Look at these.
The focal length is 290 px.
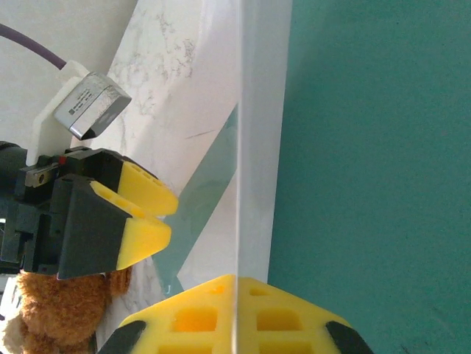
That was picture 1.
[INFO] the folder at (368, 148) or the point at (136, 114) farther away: the point at (136, 114)
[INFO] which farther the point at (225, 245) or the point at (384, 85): the point at (225, 245)
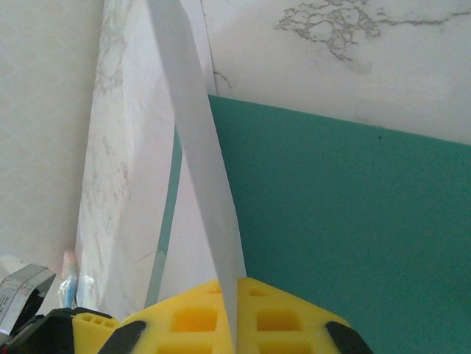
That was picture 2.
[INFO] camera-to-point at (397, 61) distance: 4.3 inches
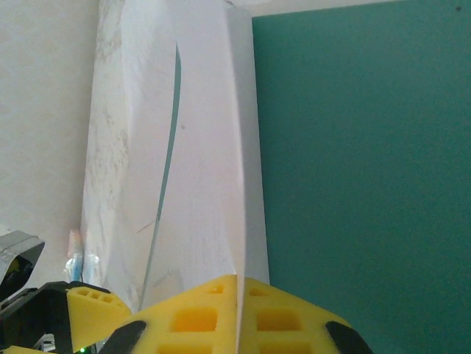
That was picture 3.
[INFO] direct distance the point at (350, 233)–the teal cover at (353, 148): 1.1 inches
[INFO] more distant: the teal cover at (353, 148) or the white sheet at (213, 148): the white sheet
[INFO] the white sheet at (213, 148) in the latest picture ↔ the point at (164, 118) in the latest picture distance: 3.7 inches
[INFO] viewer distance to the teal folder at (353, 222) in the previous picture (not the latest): 4.7 inches
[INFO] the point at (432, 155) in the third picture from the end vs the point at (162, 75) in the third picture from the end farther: the point at (162, 75) in the third picture from the end
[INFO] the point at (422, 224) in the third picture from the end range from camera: 5.4 inches
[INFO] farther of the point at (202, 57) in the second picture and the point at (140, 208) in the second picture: the point at (140, 208) in the second picture
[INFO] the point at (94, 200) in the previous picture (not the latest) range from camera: 21.1 inches
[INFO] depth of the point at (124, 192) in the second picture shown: 15.1 inches
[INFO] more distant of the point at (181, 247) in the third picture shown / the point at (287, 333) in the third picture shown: the point at (181, 247) in the third picture shown
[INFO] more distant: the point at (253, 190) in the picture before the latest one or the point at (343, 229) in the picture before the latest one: the point at (253, 190) in the picture before the latest one
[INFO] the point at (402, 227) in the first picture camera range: 5.6 inches
